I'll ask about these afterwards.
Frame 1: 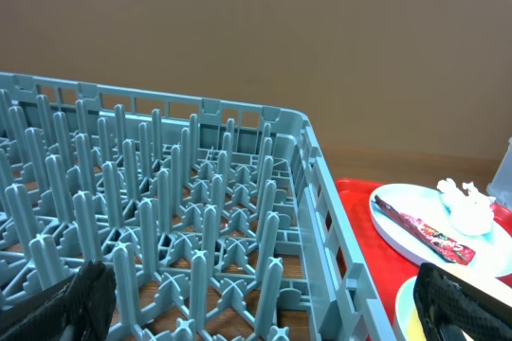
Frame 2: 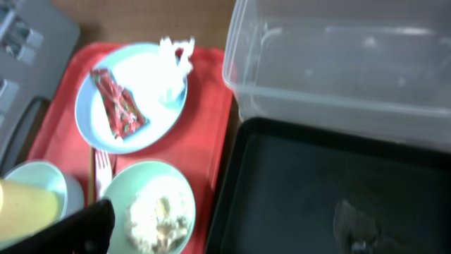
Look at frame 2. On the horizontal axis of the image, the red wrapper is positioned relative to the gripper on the left.
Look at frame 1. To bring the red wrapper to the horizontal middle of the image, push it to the left.
